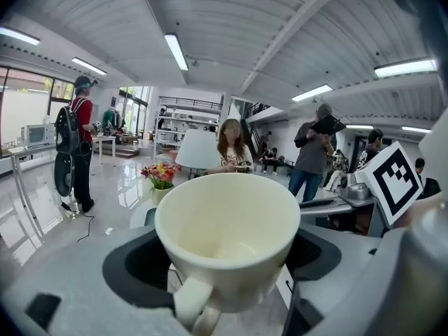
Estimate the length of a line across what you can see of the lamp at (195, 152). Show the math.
Real span ≈ 18.2 cm
Edge pixels: (177, 155), (216, 149)
Span in pixels = √((216 − 177)² + (155 − 149)²) = 39 px
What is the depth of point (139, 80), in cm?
296.7
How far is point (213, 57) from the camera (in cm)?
208.3
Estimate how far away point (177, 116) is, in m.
3.245
